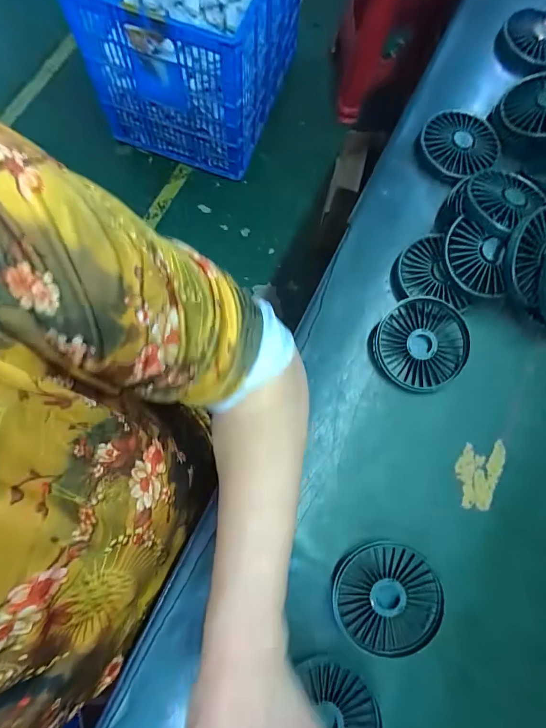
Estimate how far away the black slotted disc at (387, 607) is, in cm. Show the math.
Edge pixels: (387, 542), (387, 657)
Actual size ≈ 9.5 cm
Apparent size = 657 - 542 = 115 px
Focal length ≈ 360 px
Distance = focal length · actual size / apparent size = 360 · 9.5 / 115 = 29.7 cm
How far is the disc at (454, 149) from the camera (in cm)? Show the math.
Edge pixels: (419, 145), (500, 146)
Actual size ≈ 9.1 cm
Apparent size = √((500 - 419)² + (146 - 145)²) = 81 px
Distance = focal length · actual size / apparent size = 360 · 9.1 / 81 = 40.4 cm
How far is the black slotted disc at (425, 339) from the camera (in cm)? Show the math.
Edge pixels: (369, 345), (469, 345)
Actual size ≈ 9.7 cm
Apparent size = 469 - 369 = 100 px
Distance = focal length · actual size / apparent size = 360 · 9.7 / 100 = 34.9 cm
